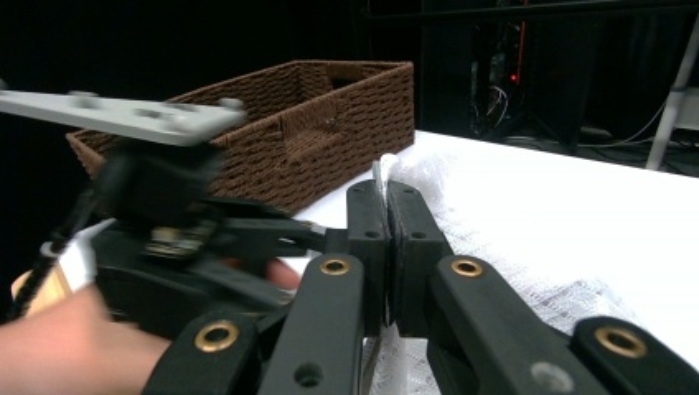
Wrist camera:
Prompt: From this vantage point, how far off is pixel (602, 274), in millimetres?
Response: ~272 millimetres

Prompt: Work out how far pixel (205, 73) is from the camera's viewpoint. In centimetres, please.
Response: ~108.9 centimetres

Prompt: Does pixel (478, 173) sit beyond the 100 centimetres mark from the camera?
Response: no

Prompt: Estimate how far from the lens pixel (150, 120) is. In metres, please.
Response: ~0.133 metres

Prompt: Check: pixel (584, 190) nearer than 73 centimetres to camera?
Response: yes

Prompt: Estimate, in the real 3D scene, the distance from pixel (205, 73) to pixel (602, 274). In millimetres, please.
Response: ~1122 millimetres

